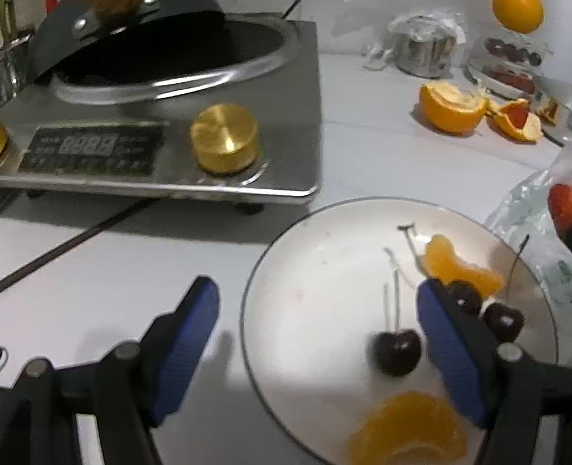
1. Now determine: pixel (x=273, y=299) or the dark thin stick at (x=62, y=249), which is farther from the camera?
the dark thin stick at (x=62, y=249)
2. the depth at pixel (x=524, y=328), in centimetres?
16.8 centimetres
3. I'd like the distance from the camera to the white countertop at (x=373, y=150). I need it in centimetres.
33.5 centimetres
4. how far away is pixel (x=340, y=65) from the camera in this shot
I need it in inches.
20.6 inches
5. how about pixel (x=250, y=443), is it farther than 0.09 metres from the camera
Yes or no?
yes
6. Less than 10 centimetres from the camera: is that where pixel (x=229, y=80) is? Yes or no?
no
